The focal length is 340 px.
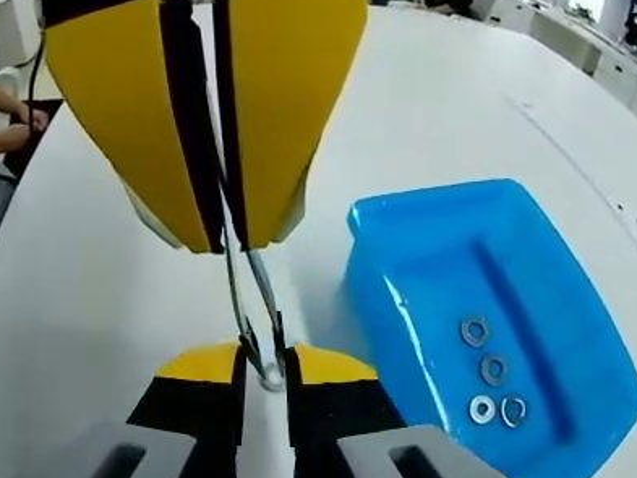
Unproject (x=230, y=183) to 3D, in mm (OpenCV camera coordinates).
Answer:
(-15, -10, 59)

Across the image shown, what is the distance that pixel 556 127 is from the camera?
14.74 inches

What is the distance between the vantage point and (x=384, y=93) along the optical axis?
353 millimetres

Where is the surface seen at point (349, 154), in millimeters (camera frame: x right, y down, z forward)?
(26, -67, 271)

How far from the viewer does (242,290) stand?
182 mm

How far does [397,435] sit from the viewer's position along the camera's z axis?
0.215 feet

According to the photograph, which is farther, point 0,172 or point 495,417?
point 0,172

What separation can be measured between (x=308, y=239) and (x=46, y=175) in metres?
0.220

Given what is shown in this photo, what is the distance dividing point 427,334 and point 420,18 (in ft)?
2.481

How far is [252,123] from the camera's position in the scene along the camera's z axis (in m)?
0.050

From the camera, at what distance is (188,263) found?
187mm

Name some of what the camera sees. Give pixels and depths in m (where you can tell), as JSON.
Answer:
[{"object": "blue container", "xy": [430, 258], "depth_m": 0.207}, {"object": "tweezers", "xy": [261, 281]}, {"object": "small grey ring", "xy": [273, 371]}]

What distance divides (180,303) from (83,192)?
4.94 inches

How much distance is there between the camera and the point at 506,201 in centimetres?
19.2

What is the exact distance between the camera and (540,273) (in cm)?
17.4

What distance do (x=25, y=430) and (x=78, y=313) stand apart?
0.077 meters

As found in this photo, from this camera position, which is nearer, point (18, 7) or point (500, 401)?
point (500, 401)

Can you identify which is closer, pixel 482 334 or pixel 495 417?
pixel 495 417
